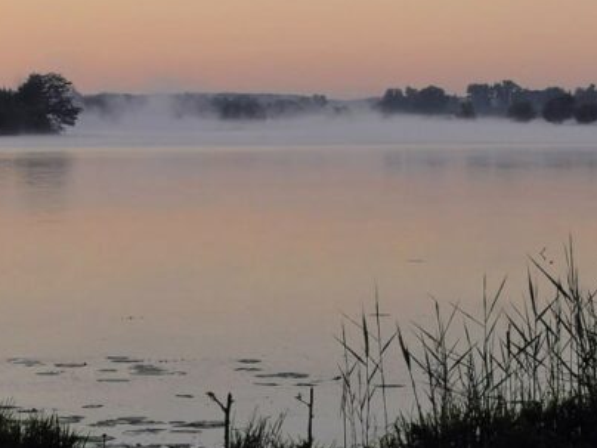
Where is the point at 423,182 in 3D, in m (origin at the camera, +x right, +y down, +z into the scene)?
(4.09, -1.36, 47.92)

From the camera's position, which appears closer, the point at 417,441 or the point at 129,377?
the point at 417,441

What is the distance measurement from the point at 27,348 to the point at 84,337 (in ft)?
2.69

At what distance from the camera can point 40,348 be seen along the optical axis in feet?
47.8

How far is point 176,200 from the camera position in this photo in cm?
3836

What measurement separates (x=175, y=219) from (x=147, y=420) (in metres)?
20.7

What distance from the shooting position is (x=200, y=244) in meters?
25.8

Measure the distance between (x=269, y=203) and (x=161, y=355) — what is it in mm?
22668

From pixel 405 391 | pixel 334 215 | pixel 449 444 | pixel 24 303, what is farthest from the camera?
pixel 334 215

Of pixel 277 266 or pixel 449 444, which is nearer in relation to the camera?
pixel 449 444

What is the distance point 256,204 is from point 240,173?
19.7 m

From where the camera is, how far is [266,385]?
41.1ft

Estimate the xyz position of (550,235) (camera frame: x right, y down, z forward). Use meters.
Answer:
(4.65, 0.22, 27.12)

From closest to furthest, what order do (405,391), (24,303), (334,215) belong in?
1. (405,391)
2. (24,303)
3. (334,215)

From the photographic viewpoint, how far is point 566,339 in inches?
566

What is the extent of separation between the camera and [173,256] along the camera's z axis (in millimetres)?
23817

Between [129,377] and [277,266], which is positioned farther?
[277,266]

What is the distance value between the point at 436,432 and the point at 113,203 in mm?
28740

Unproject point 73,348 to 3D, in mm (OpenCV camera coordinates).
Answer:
(-2251, 1240, 14565)

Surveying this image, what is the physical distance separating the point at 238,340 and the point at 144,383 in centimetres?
261

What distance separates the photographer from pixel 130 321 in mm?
16456

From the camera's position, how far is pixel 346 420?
1108 centimetres

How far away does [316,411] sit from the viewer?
11.4 meters
